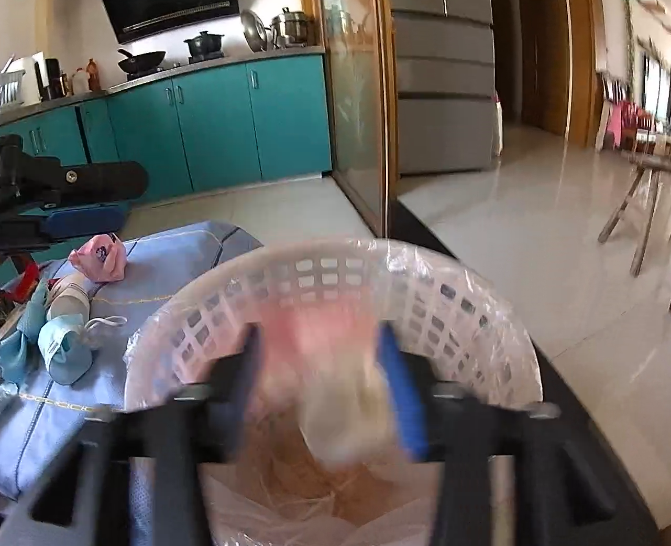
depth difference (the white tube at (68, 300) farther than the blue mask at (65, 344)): 5.2 centimeters.
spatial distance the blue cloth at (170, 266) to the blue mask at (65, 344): 19.0 centimeters.
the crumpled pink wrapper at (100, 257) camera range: 34.2 centimeters.
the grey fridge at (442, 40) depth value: 139.4 centimeters.
